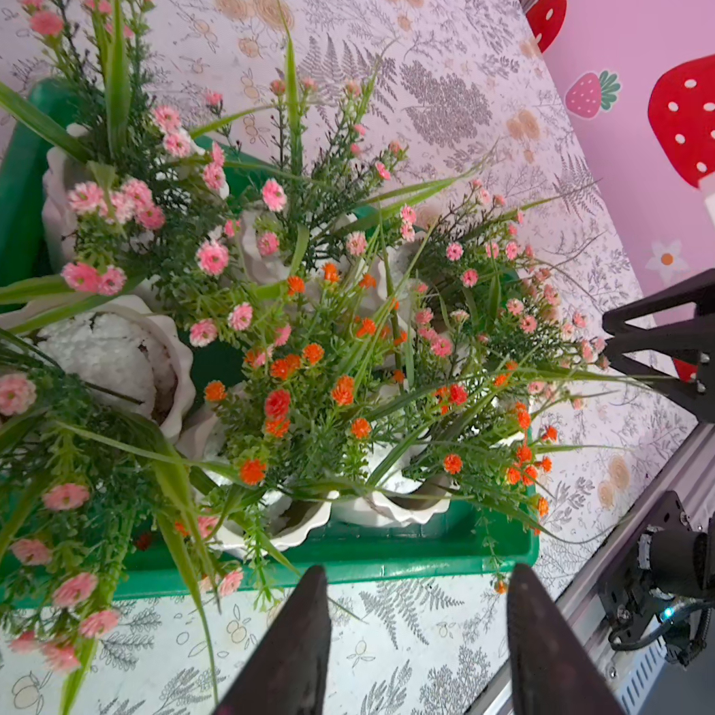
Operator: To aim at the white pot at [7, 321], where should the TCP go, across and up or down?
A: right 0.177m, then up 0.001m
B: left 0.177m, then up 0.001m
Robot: B
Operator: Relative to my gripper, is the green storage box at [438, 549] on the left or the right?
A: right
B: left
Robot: A
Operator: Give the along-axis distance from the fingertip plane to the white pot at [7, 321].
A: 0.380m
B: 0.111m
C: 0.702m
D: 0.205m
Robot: B
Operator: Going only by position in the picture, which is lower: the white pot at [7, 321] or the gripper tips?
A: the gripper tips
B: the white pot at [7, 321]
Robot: A
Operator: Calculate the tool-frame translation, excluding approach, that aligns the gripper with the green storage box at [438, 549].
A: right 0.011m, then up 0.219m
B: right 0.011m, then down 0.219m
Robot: B
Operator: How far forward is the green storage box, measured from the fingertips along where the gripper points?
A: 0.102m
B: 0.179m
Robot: B
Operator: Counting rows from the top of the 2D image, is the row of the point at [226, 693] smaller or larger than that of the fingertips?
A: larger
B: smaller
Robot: A
